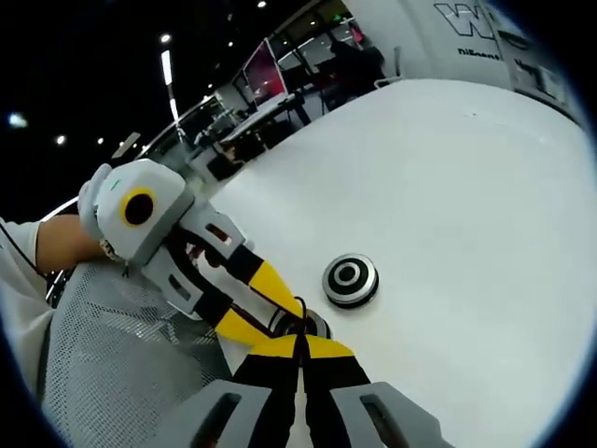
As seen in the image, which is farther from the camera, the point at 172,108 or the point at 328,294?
the point at 172,108

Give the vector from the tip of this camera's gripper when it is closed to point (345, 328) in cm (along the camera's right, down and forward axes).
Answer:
(2.8, 0.5, 0.8)

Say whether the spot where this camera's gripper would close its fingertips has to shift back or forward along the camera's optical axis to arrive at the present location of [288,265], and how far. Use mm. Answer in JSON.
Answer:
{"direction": "forward", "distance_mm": 76}

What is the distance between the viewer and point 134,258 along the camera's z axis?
10.6cm

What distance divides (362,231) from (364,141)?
0.679ft

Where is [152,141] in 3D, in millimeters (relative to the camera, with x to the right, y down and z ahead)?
(-3265, -2113, 3048)

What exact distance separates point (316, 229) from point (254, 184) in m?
0.24

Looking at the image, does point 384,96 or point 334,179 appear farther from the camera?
point 384,96

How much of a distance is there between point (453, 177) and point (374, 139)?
0.560 feet

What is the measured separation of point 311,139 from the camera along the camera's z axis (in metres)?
0.43

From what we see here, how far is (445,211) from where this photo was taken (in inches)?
5.84

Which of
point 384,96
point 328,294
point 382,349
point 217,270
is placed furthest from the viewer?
point 384,96

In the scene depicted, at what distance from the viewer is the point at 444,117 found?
0.25m

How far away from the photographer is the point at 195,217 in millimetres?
139

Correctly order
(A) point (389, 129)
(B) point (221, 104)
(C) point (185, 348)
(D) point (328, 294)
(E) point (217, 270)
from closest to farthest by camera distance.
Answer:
(D) point (328, 294), (C) point (185, 348), (E) point (217, 270), (A) point (389, 129), (B) point (221, 104)

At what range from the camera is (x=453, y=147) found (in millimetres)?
192

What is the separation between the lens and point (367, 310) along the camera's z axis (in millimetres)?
134

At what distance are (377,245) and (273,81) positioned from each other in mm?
630

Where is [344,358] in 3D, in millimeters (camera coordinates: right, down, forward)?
(20, 55, 77)

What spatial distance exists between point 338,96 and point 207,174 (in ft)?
7.58

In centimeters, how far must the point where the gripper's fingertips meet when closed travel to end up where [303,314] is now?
1.1

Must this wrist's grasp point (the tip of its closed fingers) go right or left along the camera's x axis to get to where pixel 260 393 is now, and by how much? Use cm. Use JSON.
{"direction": "left", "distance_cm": 1.8}

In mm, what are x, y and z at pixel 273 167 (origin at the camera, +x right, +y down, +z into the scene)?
(-61, -153, 412)

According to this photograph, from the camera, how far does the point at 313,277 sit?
0.18 meters

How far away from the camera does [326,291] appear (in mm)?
141

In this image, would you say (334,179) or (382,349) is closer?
(382,349)

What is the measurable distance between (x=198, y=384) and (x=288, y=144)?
1.760 feet
